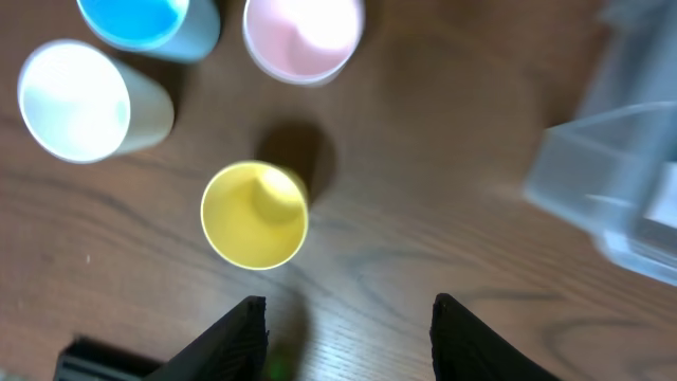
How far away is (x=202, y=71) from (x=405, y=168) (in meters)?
0.208

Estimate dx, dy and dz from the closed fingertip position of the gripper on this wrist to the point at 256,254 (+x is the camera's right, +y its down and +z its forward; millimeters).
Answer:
(-69, 18, 186)

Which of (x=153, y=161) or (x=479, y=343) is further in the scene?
(x=153, y=161)

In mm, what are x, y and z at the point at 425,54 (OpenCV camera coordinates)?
(76, -123, 309)

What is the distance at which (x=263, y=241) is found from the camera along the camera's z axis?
302 mm

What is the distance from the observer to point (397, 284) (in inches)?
13.23

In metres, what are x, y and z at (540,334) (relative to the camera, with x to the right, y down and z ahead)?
(0.197, 0.143, 0.339)

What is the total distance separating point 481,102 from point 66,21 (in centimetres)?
38.8

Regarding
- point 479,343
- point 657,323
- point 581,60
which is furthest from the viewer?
point 657,323

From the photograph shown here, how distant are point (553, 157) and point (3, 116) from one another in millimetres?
517

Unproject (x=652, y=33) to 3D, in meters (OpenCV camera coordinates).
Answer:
(0.267, -0.136, 0.293)

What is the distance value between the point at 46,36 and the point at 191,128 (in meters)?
0.157

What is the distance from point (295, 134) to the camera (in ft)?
1.050

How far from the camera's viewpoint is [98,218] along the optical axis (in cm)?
33.5

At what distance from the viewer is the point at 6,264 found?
344 millimetres

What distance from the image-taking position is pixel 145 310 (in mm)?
347

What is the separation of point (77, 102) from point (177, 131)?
80 mm

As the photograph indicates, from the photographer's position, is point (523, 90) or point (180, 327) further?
point (180, 327)

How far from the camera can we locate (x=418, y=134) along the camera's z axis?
0.318 metres

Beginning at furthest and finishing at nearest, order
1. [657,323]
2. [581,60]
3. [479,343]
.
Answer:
[657,323] > [581,60] > [479,343]

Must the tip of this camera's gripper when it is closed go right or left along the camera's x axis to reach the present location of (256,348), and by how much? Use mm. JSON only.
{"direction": "left", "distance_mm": 23}

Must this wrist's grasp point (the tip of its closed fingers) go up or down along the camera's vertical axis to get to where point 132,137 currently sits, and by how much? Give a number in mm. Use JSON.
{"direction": "up", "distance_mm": 74}

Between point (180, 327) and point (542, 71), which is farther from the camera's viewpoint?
point (180, 327)

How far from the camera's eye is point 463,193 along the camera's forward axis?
1.060 ft

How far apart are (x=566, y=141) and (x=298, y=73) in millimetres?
245

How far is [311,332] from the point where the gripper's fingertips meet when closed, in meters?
0.274

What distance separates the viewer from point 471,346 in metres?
0.075
